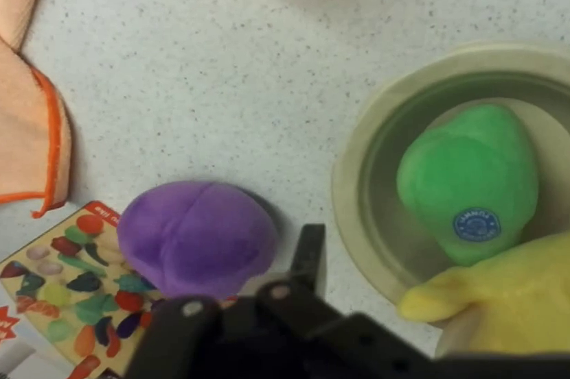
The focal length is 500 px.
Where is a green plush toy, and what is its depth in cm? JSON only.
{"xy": [466, 170], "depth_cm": 20.2}
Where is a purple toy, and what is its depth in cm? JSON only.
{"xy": [195, 230], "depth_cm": 24.9}
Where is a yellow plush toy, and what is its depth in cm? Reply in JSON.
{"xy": [525, 302], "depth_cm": 17.7}
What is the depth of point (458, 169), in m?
0.203
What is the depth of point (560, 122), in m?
0.229
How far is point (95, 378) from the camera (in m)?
0.249
